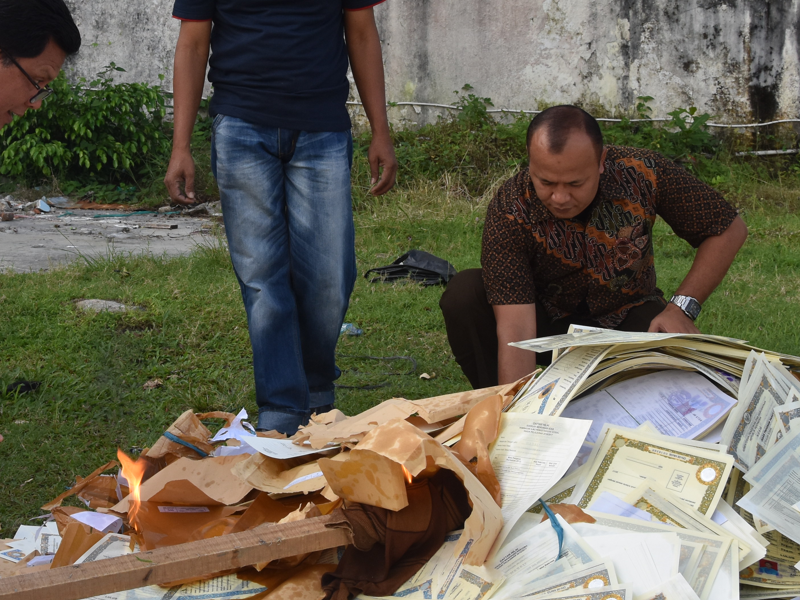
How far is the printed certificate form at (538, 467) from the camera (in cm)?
251.2
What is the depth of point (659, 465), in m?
2.512
